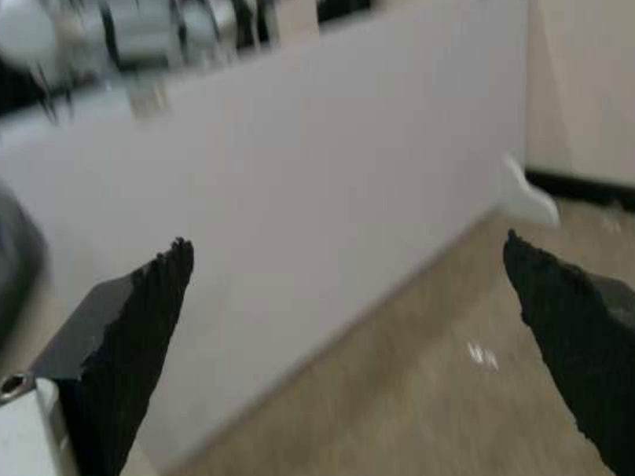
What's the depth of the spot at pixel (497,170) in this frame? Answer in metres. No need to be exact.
0.96 metres or so.

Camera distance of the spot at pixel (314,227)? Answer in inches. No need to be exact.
Looks like 26 inches.

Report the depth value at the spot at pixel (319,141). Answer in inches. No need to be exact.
Its depth is about 25 inches.

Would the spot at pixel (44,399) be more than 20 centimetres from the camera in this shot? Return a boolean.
False

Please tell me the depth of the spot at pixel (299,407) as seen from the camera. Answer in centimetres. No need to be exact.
Looks like 66 centimetres.

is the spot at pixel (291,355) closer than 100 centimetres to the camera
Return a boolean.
True

